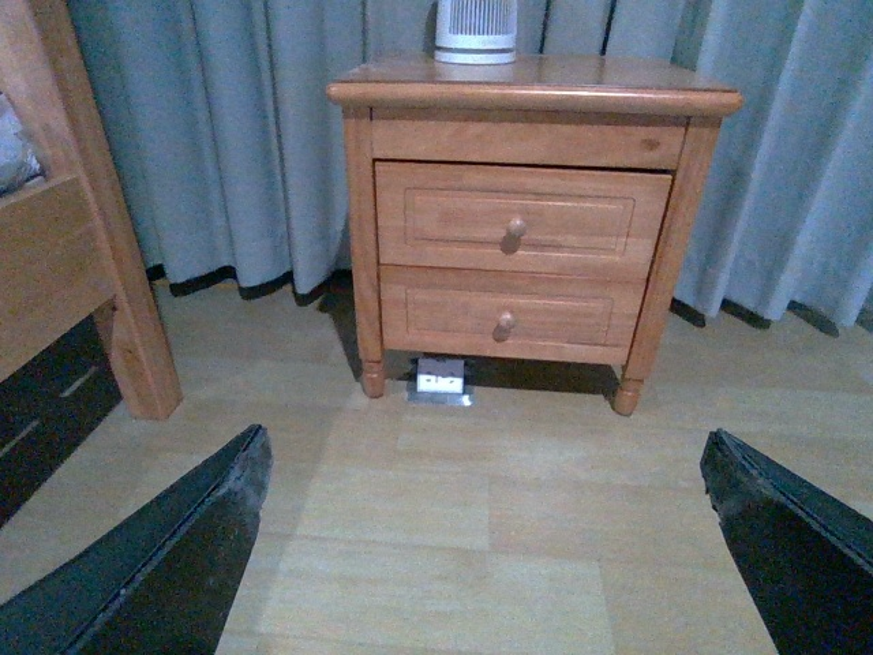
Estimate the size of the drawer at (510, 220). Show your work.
True span ≈ 35.4 cm
Endpoints: (378, 213), (659, 228)
Span in pixels = √((659 - 378)² + (228 - 213)²) = 281 px
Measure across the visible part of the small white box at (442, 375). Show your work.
True span ≈ 7.9 cm
Endpoints: (416, 375), (463, 375)
Span in pixels = 463 - 416 = 47 px
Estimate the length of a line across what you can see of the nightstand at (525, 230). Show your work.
True span ≈ 42.5 cm
Endpoints: (350, 221), (687, 240)
Span in pixels = √((687 - 350)² + (240 - 221)²) = 338 px
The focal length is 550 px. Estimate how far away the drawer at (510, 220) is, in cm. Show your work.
Depth = focal length · true span / span in pixels = 550 · 35.4 / 281 = 69.3 cm
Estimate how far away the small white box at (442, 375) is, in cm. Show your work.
Depth = focal length · true span / span in pixels = 550 · 7.9 / 47 = 92.4 cm
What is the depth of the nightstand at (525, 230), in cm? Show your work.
Depth = focal length · true span / span in pixels = 550 · 42.5 / 338 = 69.2 cm
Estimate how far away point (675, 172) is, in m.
0.63
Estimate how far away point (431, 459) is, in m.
0.80
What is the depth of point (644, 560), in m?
0.66
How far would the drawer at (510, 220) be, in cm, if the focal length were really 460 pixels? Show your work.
Depth = focal length · true span / span in pixels = 460 · 35.4 / 281 = 58.0 cm
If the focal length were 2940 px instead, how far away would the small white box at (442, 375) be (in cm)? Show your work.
Depth = focal length · true span / span in pixels = 2940 · 7.9 / 47 = 494.2 cm
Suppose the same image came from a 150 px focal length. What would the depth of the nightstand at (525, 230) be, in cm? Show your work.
Depth = focal length · true span / span in pixels = 150 · 42.5 / 338 = 18.9 cm
